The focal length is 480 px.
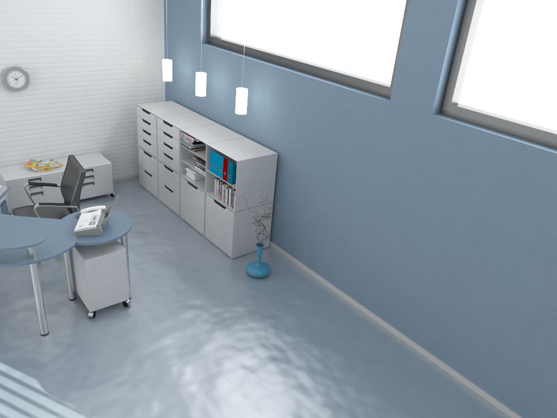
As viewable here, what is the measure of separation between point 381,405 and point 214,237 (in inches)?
104

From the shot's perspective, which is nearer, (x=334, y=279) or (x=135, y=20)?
(x=334, y=279)

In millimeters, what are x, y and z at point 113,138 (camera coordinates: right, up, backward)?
(-2242, 960, -6574)

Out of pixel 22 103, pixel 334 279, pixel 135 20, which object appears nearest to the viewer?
pixel 334 279

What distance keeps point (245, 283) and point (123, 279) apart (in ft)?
3.99

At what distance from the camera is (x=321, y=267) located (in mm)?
5006

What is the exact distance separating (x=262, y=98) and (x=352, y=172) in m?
1.41

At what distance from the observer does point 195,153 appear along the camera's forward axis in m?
5.42

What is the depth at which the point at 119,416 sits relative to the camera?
3.35m

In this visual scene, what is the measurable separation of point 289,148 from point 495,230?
2.24 m

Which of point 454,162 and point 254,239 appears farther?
point 254,239

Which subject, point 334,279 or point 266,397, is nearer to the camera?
point 266,397

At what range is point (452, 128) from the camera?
351cm

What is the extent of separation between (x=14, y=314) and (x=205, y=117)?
10.3 ft

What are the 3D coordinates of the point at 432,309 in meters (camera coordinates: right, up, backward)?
(1.28, -0.84, -4.02)

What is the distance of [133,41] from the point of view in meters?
6.22

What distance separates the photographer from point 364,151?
4209 mm

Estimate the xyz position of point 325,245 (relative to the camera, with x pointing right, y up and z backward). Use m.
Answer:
(0.47, -0.37, -4.88)

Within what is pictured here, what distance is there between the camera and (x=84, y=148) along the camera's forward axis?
636 centimetres

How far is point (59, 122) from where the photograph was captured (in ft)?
19.8

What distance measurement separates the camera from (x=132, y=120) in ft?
21.8

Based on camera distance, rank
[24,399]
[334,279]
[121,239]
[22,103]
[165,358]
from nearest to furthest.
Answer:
[24,399] < [165,358] < [121,239] < [334,279] < [22,103]

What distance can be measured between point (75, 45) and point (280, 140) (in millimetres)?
2856
